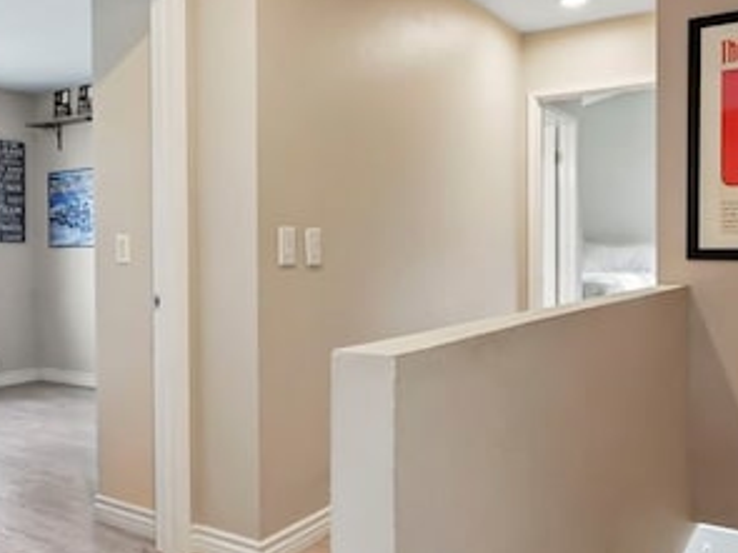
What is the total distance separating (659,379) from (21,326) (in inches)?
209

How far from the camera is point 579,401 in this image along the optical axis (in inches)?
74.3

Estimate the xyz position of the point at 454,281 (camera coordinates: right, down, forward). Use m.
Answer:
(0.41, 0.03, 3.89)

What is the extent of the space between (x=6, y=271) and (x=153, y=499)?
13.5ft

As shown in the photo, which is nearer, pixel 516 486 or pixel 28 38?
pixel 516 486

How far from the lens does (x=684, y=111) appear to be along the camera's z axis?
3.48 meters

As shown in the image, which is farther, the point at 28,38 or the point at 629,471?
the point at 28,38

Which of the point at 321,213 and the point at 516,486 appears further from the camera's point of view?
the point at 321,213

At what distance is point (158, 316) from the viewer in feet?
8.54

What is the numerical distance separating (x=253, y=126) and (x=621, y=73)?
2.64 m

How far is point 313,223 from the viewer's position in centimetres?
281

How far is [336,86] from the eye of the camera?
2.95 metres

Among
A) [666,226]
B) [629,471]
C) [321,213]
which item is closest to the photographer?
[629,471]

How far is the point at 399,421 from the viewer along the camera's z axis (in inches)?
41.5

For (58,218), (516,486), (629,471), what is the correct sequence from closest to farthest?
(516,486) → (629,471) → (58,218)

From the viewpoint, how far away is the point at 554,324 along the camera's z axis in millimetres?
1690

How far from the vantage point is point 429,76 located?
3.66m

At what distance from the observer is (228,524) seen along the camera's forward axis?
102 inches

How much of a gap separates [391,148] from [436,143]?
0.45 meters

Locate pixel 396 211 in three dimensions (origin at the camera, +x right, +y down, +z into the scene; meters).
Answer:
(0.11, -0.29, 3.37)

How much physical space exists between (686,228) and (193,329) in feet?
7.26

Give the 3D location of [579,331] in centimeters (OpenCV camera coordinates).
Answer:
(49, 13, 187)

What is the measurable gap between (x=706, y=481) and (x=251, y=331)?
2.16 metres
